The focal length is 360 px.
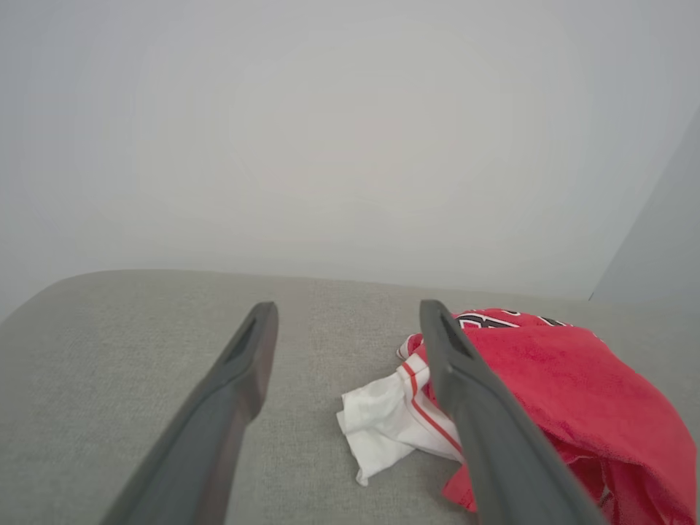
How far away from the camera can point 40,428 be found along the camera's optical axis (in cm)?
26.4

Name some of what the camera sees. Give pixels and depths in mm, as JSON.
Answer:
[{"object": "garment", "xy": [581, 407], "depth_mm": 221}]

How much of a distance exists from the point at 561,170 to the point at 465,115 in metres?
0.219

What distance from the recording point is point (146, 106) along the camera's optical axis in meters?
0.495

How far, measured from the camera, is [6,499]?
22.0 cm

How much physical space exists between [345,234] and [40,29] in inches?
19.95

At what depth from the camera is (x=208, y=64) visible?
0.477 meters

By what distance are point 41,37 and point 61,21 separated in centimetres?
3.5

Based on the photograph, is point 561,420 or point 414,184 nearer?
point 561,420

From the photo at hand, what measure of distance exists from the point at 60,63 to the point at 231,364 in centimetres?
58.9

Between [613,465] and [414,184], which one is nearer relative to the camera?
[613,465]

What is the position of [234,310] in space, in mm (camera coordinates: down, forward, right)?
(54, 404, -129)

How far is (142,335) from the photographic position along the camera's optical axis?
14.05 inches

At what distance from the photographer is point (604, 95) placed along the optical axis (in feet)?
1.866

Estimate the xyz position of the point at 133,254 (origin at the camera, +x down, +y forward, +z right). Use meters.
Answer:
(-0.013, 0.615, -0.372)

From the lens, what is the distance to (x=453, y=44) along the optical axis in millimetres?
502

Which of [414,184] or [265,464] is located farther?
[414,184]

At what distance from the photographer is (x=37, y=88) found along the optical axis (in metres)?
0.464
